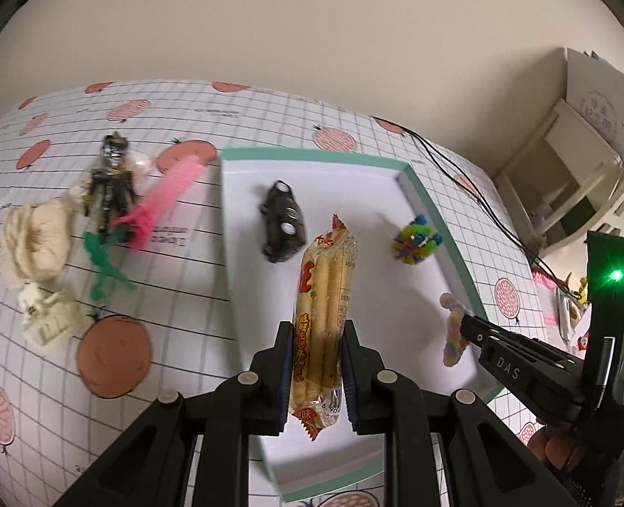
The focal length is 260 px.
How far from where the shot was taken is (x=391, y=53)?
35.4cm

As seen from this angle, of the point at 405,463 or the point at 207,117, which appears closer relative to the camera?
the point at 405,463

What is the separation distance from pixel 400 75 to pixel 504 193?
375 millimetres

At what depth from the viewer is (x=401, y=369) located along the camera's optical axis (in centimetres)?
19.5

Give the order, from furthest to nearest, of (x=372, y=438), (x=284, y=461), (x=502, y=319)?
(x=502, y=319), (x=372, y=438), (x=284, y=461)

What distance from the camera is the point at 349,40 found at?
1.120ft

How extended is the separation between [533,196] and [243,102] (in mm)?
764

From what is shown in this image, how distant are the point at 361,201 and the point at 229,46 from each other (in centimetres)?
37.8

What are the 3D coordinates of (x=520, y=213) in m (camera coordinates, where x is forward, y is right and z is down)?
(0.437, 0.463, -0.093)

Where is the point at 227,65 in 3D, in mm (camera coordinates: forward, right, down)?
(364, -152, -343)

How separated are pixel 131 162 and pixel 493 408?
1.471 feet

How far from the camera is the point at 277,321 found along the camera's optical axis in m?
0.190

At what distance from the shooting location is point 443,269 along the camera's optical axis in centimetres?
26.7

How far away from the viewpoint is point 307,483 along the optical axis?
12.5 cm

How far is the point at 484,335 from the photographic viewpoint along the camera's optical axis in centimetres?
15.6

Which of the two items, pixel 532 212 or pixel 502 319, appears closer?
pixel 502 319

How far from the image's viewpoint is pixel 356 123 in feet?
1.274

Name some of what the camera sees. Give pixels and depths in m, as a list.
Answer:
- snack packet (323, 310): 0.105 m
